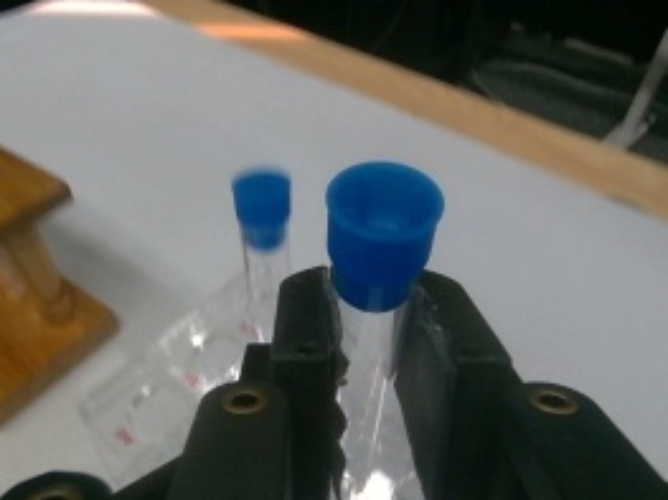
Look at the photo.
Input: What is the true length of the blue cap located at (x=262, y=186), not its size in pixels? No need to be exact.
Output: 2 centimeters
Input: 2.5 centimeters wide hole, the blue cap located at (x=262, y=186) pass or not
True or false?
Output: true
Input: The blue cap located at (x=262, y=186) is how far from the camera? No need to be exact.
Output: 15 centimeters
